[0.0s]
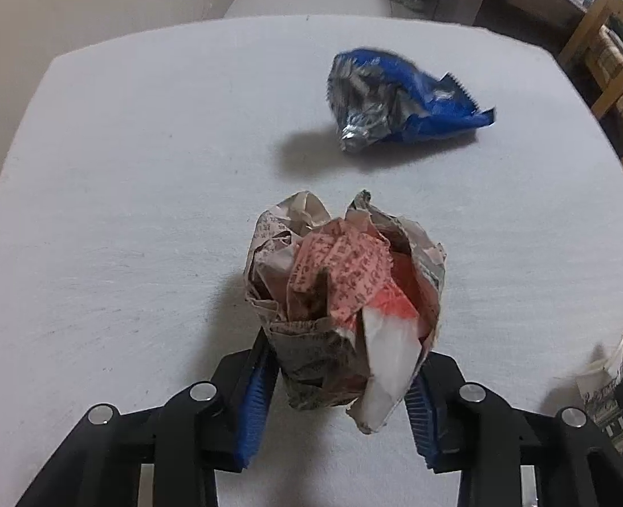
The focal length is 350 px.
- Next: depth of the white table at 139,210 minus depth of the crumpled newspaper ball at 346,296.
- ~10.3 cm.
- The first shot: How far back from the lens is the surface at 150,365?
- ~15.1 cm.
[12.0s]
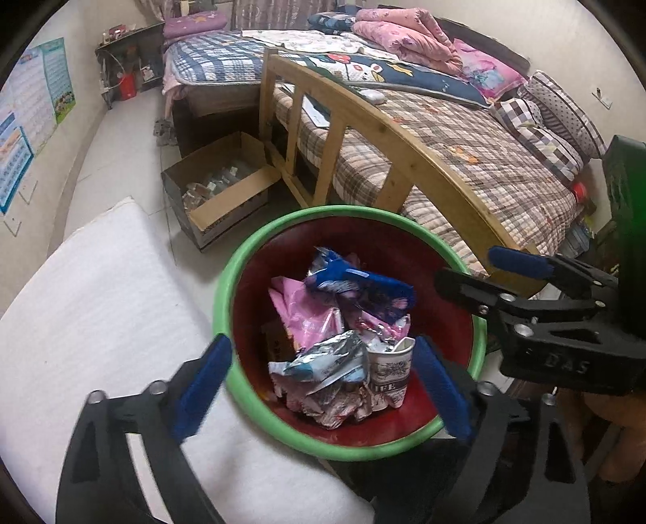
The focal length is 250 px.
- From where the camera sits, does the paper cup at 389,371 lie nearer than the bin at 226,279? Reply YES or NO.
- NO.
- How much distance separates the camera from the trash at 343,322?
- ~26.5 cm.
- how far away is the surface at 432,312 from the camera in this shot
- ~28.0 cm.
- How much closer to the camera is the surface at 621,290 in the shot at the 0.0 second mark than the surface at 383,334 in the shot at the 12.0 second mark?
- 9.4 cm.
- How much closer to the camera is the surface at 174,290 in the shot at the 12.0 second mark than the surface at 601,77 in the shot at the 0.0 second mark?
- 30.5 cm.
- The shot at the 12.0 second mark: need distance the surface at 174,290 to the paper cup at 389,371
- ~23.0 cm.
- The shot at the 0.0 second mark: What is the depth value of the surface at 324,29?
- ~25.6 cm.
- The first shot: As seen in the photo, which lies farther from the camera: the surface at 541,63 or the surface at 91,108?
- The surface at 541,63.
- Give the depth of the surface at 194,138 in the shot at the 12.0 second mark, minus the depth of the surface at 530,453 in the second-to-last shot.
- 55.1 cm.
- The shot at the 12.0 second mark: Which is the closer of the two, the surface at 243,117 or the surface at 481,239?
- The surface at 481,239.
